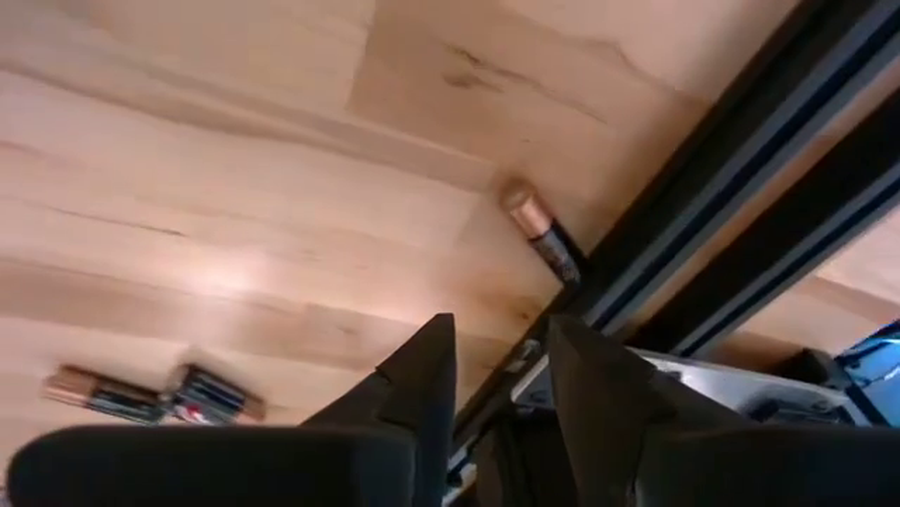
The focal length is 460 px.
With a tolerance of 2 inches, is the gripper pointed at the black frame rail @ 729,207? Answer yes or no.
No.
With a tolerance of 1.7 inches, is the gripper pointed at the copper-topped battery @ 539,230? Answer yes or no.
Yes.
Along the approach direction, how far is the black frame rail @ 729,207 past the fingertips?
Around 2.2 inches forward.
